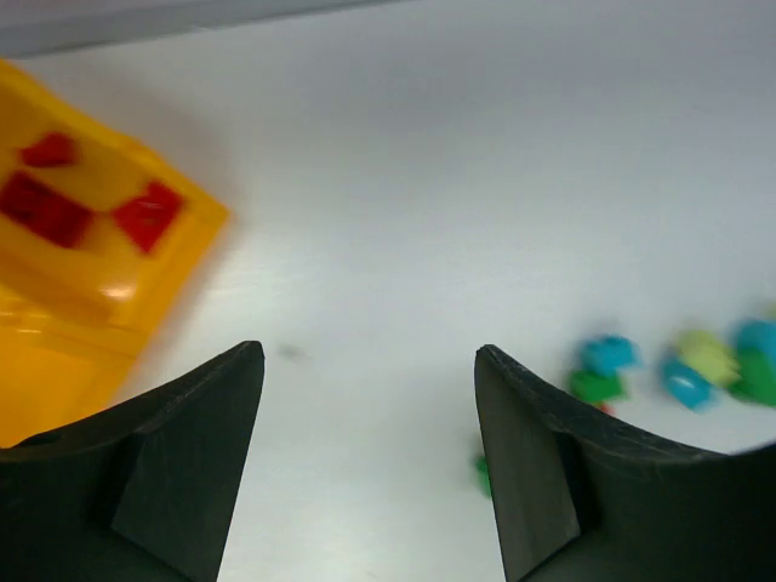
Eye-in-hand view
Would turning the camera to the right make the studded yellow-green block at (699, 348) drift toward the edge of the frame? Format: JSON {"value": "no"}
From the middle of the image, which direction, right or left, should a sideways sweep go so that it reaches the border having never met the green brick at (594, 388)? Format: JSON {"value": "left"}
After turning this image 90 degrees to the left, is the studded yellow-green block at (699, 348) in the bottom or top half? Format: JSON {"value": "top"}
